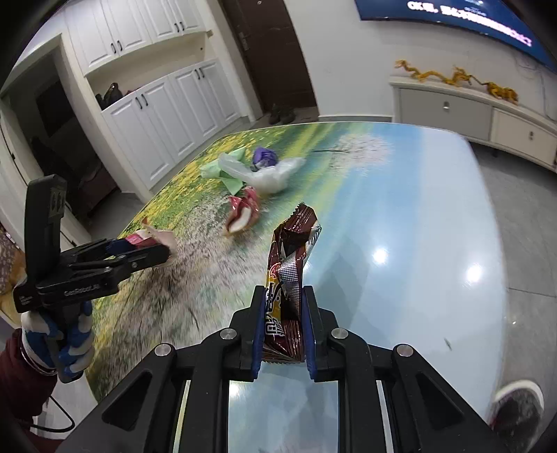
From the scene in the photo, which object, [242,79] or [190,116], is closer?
[190,116]

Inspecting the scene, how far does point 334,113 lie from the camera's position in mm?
1422

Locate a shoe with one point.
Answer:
[519, 401]

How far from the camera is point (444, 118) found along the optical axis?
2.602ft

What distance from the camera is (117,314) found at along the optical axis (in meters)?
0.205

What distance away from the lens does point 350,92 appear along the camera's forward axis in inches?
48.09

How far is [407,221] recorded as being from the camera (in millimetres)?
177

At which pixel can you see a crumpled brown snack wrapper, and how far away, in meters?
[292, 244], 0.126 meters

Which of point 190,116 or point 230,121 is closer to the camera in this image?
point 190,116

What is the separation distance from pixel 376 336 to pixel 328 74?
5.369 ft

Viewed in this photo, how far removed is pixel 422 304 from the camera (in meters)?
0.126

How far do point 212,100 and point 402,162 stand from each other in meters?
2.289

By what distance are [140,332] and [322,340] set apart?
20.9 cm

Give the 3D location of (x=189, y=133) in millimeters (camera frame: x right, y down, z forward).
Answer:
(-897, -999, 1751)

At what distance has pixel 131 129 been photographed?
1239 millimetres

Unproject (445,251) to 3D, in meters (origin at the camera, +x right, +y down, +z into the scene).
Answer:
(0.137, 0.012, 0.144)

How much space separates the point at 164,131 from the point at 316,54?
139.3cm

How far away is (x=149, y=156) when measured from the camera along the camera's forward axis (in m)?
1.469

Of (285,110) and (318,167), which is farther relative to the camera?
(285,110)
